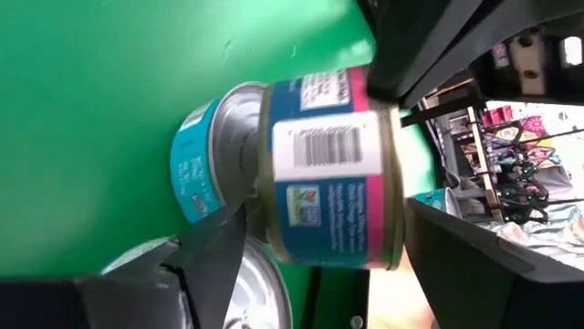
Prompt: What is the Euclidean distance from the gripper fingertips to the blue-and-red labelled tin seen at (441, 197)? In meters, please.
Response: 0.218

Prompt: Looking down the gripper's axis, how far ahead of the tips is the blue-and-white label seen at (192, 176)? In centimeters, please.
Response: 1.8

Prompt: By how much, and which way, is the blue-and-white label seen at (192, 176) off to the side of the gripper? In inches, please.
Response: left: 2.0

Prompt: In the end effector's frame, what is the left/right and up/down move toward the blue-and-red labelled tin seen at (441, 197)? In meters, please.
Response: right: 0.132 / down: 0.073

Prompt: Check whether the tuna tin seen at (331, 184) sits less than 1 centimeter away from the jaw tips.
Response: No.

